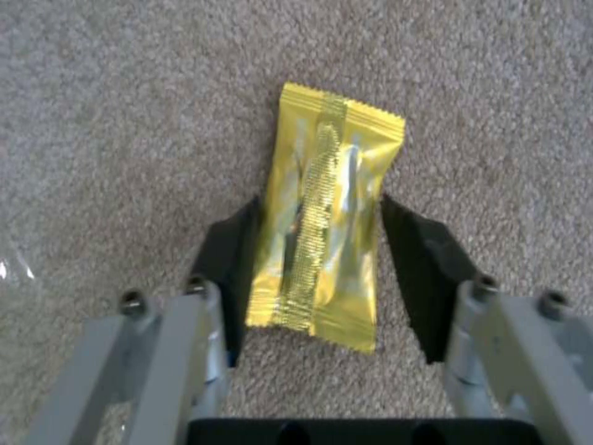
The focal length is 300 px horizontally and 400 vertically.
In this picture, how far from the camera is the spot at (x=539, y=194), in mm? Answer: 137mm
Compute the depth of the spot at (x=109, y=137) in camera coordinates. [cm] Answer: 13.3cm
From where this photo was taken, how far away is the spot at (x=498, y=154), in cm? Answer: 13.7cm
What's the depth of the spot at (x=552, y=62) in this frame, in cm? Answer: 13.7cm
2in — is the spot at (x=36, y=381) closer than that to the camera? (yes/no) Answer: no
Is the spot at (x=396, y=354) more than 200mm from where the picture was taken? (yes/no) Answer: no
